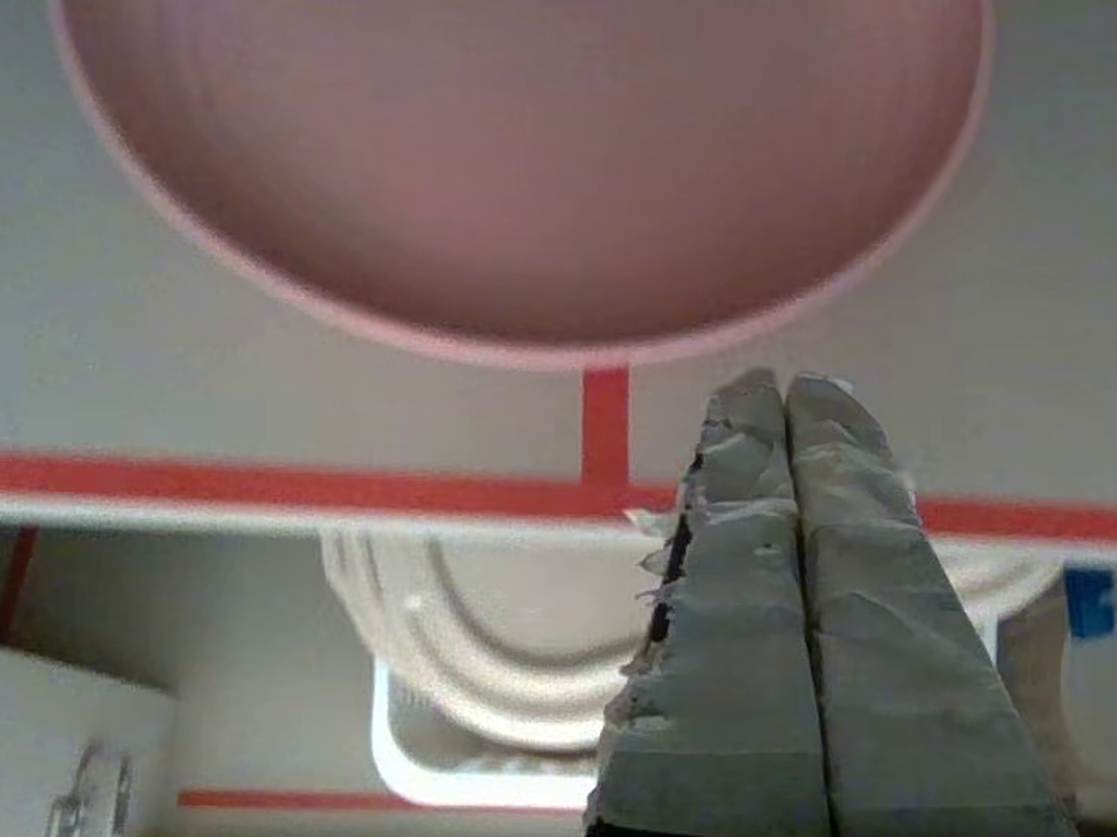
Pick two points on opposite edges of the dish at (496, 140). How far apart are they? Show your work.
True size ≈ 16.6 cm
Opposite edges: (106, 140), (973, 140)
Apparent size = 973 − 106 = 867 px
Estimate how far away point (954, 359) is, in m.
0.218
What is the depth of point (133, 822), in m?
0.492
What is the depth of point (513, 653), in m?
0.278
